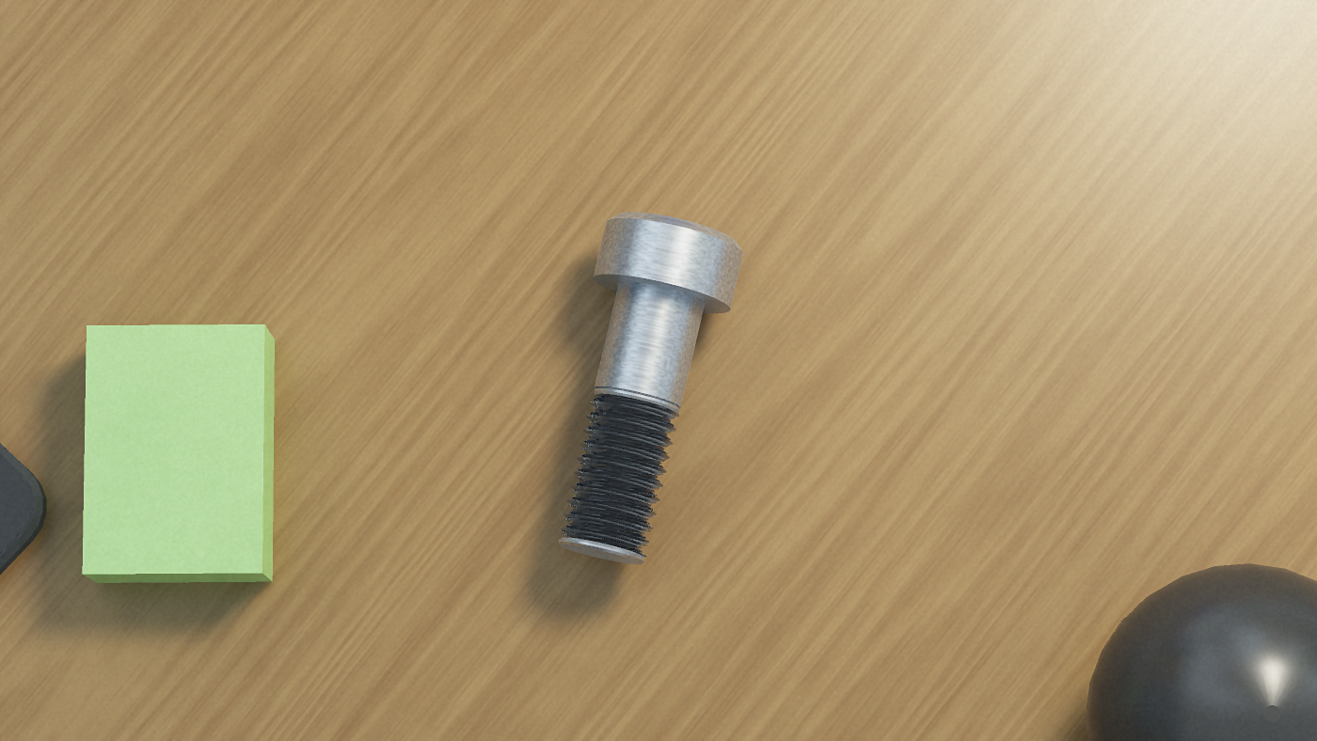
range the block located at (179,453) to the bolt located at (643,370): 4 inches
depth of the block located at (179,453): 31 inches
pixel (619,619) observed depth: 31 inches
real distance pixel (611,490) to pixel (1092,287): 5 inches
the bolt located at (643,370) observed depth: 31 inches
